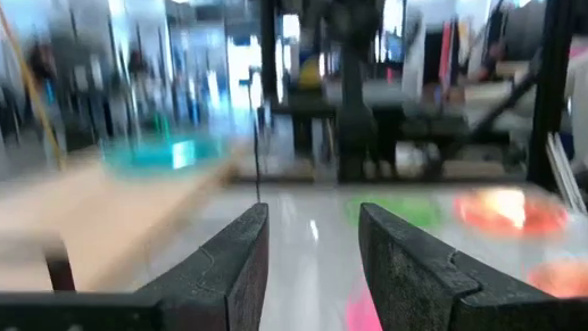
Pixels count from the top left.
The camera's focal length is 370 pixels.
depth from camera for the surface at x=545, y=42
67 centimetres

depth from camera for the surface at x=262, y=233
9 centimetres

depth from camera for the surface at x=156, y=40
430 centimetres

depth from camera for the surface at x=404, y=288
8 centimetres

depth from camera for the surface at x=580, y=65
115 centimetres

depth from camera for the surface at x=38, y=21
400 centimetres

